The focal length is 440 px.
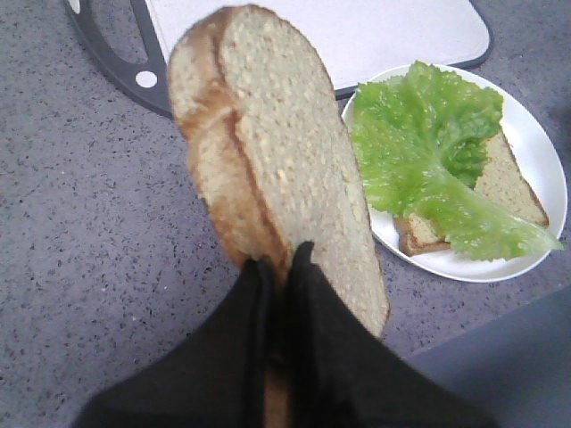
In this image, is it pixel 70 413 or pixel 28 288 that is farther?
pixel 28 288

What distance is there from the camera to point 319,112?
15.5 centimetres

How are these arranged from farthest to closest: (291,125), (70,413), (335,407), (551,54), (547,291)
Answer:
(551,54) → (547,291) → (70,413) → (291,125) → (335,407)

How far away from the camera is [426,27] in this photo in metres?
0.41

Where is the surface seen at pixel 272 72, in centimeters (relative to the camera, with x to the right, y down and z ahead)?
(-0.4, -3.6, 12.9)

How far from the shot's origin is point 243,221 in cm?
11.0

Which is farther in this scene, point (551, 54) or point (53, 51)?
point (551, 54)

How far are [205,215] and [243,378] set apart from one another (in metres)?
0.25

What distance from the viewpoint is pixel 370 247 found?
0.17m

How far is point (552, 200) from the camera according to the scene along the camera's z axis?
0.34 metres

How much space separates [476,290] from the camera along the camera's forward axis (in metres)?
0.32

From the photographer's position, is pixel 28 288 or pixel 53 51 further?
pixel 53 51

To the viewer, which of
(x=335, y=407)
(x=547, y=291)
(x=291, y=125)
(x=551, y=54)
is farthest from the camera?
(x=551, y=54)

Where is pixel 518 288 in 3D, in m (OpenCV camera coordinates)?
(0.171, 0.069, 0.324)

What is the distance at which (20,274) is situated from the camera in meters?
0.27

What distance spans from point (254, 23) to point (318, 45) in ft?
0.88

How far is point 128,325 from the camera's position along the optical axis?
26.7 cm

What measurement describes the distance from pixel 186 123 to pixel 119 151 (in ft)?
0.74

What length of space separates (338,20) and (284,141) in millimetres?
311

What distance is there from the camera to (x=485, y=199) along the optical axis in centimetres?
30.0

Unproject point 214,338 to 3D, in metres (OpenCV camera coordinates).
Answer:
(-0.013, 0.025, 0.077)

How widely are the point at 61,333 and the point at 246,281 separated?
208 millimetres

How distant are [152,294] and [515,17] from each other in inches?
17.12
